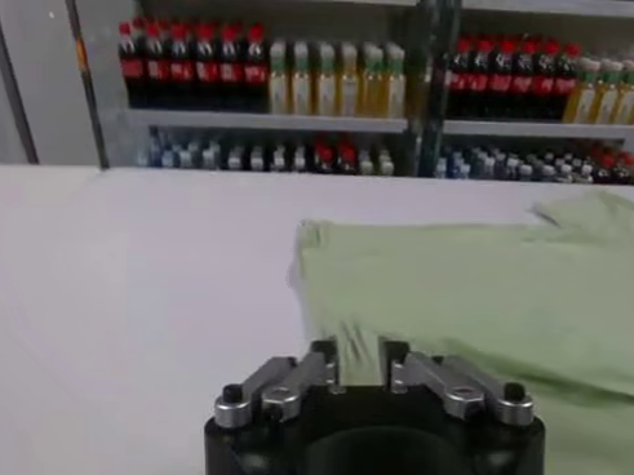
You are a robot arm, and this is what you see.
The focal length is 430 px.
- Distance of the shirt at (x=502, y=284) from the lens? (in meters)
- ~0.435 metres
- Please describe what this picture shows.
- The picture shows a robotic gripper above a white surface on which a light green piece of fabric is spread, with shelves of bottled drinks in the background.
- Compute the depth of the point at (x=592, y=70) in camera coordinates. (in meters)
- ~1.297 metres
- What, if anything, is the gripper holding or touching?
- Possibly the light green fabric
